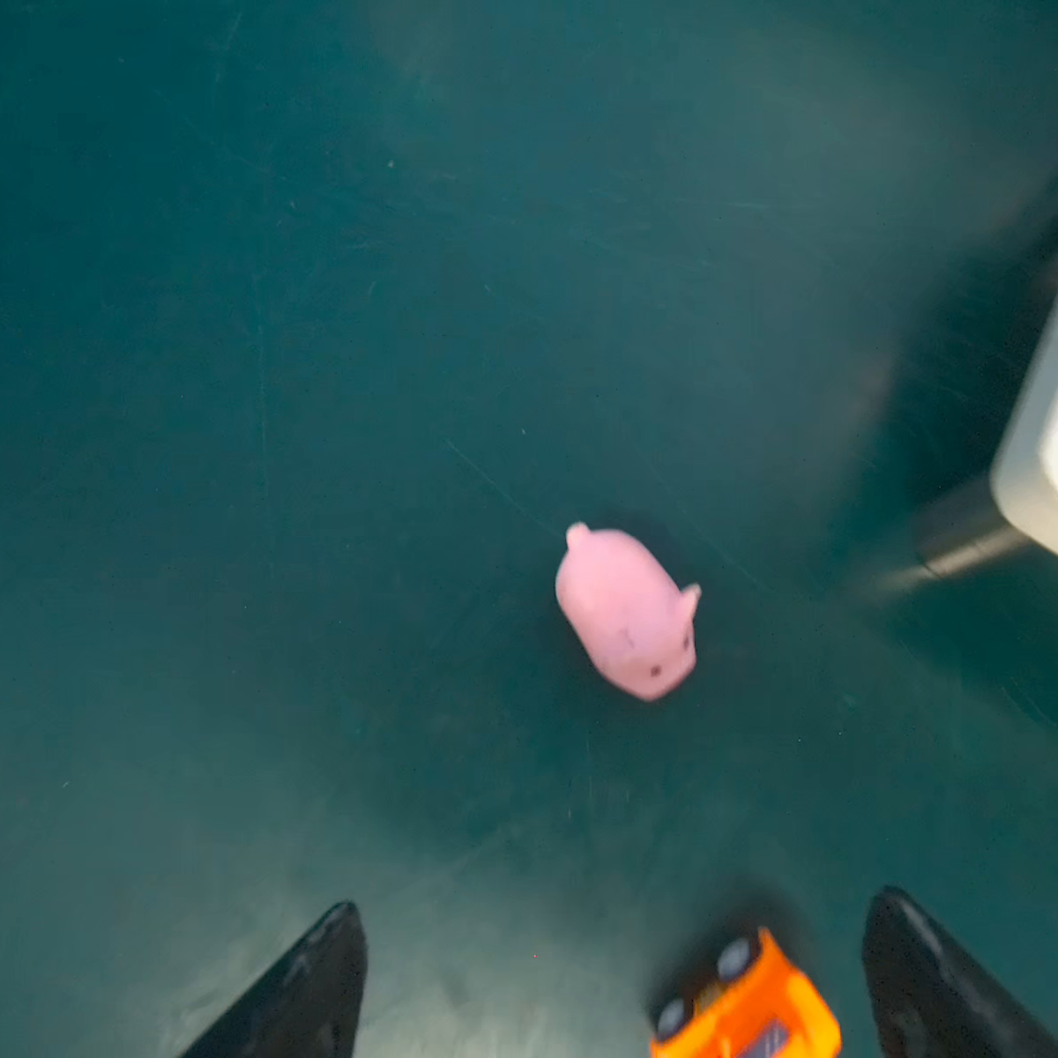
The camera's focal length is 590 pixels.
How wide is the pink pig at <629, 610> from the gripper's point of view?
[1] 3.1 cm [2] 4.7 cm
[1] 3.1 cm

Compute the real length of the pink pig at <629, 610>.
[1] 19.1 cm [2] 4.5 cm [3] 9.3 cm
[2] 4.5 cm

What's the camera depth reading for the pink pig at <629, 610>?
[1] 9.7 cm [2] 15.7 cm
[2] 15.7 cm

